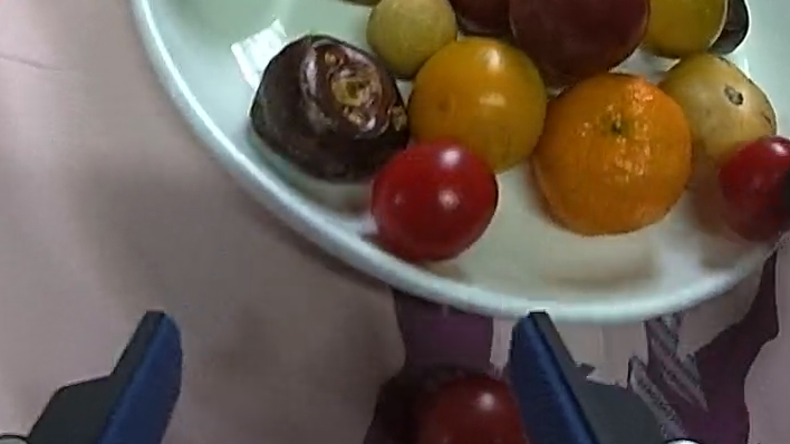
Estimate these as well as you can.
1. What is the depth value of the red tomato at (432, 201)? I need it in centimetres.
15.7 cm
2. Does the red tomato at (432, 201) measure less than 6 cm from side to side? True or false?
True
